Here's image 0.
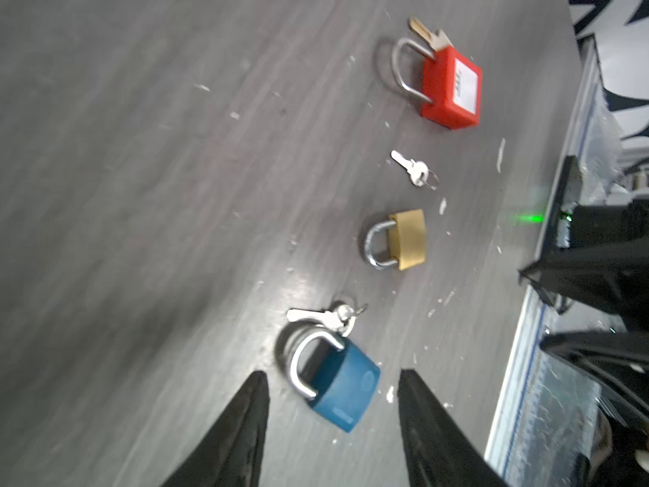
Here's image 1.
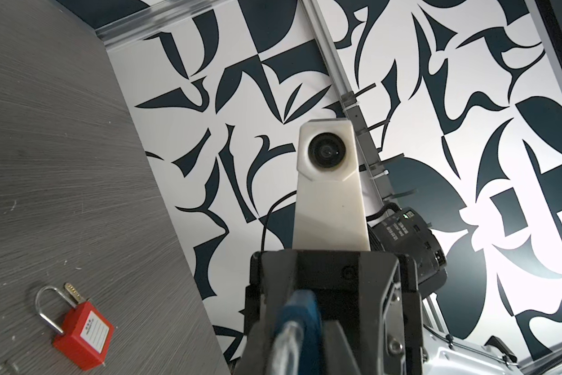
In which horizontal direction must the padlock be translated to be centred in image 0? Left
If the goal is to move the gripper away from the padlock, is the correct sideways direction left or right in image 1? Right
